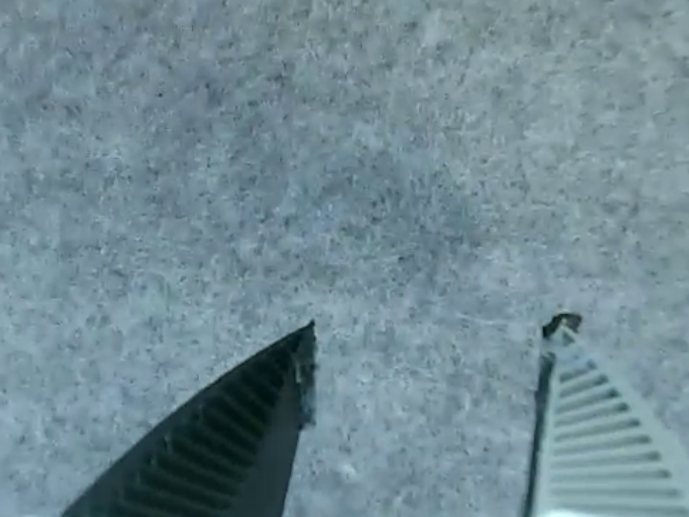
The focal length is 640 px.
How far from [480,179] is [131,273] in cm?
9.6

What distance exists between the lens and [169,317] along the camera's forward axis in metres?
0.173

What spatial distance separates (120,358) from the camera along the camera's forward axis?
0.577ft

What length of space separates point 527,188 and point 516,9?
0.042 metres

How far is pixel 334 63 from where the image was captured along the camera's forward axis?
0.528 feet

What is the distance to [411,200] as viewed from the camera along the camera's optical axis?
15.9cm

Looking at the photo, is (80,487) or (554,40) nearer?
(554,40)

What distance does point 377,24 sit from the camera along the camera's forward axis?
0.158 metres

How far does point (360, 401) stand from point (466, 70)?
0.086 meters

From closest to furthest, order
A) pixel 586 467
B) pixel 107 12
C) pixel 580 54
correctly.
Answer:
1. pixel 586 467
2. pixel 580 54
3. pixel 107 12

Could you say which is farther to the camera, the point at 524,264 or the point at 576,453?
the point at 524,264

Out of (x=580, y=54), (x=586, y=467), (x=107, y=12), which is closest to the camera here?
(x=586, y=467)

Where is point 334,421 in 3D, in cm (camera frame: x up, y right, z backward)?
(-4.2, -0.3, -16.4)

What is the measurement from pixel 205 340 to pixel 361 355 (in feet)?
0.139

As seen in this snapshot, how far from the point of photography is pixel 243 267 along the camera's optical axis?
0.550ft

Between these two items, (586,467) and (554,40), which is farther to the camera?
(554,40)

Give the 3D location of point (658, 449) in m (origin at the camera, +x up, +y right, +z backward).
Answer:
(-0.027, 0.044, -0.091)

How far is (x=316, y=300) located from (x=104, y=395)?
0.066m

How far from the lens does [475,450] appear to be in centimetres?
15.8

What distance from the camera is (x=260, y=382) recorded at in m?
0.113

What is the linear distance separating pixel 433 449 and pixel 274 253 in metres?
0.063

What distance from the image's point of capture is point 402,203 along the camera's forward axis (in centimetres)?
15.9

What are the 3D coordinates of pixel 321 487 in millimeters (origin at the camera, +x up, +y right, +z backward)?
(-59, -6, -166)
